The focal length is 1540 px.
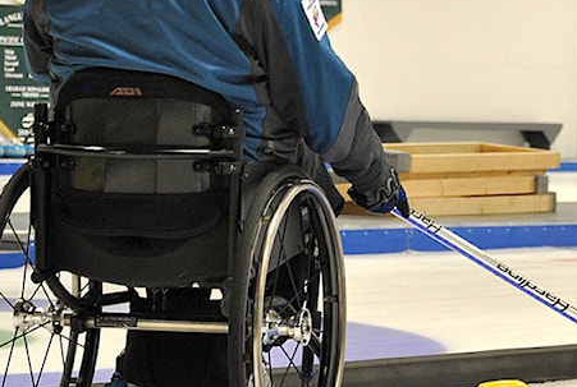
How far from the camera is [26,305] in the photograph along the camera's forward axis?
2.57 meters

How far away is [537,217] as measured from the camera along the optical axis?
828 centimetres

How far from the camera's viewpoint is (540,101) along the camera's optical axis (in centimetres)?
1584

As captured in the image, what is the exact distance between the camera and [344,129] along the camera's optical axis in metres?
2.55

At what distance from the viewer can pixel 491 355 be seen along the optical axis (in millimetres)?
3627

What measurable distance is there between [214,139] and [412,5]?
12854 millimetres

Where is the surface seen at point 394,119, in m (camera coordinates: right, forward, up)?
(1.03, 14.90, 0.72)

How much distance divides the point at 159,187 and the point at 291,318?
342 mm

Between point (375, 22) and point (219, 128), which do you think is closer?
point (219, 128)

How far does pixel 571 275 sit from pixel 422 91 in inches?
350

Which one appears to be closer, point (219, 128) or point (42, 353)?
point (219, 128)

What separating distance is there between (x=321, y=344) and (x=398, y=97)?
40.8ft

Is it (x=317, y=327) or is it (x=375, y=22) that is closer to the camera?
(x=317, y=327)

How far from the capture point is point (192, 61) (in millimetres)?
2455

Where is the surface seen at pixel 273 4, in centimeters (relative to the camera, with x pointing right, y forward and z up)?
(-2, 247, 30)

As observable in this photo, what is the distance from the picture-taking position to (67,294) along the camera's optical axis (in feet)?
8.63

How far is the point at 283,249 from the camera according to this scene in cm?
258

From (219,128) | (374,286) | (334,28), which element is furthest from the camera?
(334,28)

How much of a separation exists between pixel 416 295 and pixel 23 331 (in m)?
3.16

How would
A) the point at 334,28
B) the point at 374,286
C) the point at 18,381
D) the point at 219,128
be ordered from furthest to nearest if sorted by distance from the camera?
the point at 334,28, the point at 374,286, the point at 18,381, the point at 219,128

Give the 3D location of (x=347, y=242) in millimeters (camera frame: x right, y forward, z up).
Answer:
(276, 7212, -228)

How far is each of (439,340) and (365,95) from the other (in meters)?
10.3

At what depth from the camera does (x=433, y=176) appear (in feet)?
27.4
